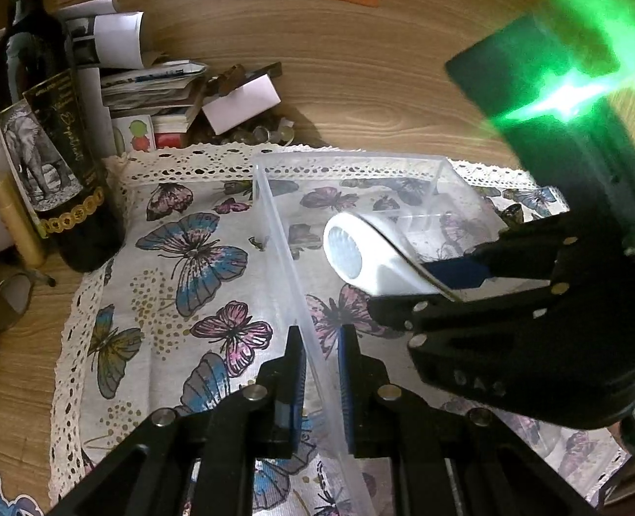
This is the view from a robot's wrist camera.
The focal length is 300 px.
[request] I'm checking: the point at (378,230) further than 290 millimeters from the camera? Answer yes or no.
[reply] No.
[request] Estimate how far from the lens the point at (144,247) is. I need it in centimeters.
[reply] 22
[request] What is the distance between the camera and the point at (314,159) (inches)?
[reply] 8
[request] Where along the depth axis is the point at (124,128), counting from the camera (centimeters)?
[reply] 20
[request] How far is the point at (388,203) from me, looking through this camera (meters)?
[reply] 0.28
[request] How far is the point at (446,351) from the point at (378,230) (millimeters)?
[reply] 87
